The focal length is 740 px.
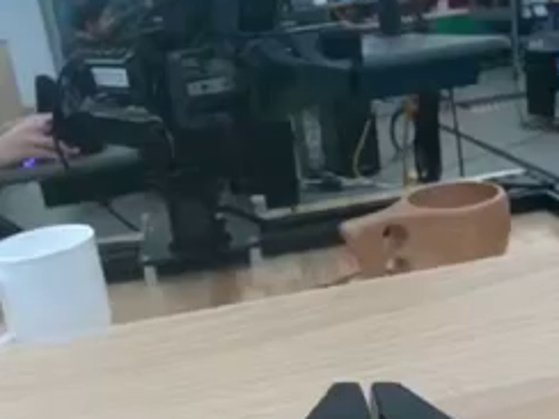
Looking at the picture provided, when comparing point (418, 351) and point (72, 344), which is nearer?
point (418, 351)

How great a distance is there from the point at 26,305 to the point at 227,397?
413 mm

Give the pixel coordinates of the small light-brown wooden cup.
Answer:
[441, 227]

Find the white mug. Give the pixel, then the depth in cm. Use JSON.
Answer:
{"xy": [46, 287], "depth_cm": 56.1}

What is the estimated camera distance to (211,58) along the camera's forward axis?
0.657 metres

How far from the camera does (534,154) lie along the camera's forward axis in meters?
3.623

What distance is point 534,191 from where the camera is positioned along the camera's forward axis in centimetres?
78.1

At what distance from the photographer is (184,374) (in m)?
0.208

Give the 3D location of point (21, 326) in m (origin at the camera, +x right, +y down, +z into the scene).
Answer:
(-0.200, 0.091, 0.571)

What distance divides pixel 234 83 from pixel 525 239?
0.304 metres

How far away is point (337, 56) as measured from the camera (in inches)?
25.71

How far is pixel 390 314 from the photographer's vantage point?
22.3 cm

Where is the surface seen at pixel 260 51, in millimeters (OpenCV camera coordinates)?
(-16, -129, 629)

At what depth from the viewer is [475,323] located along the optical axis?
0.207 meters

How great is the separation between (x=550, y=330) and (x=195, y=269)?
56.8cm

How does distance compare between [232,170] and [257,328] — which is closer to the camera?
[257,328]

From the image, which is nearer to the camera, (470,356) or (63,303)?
(470,356)

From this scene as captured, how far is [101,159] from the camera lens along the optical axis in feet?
3.436
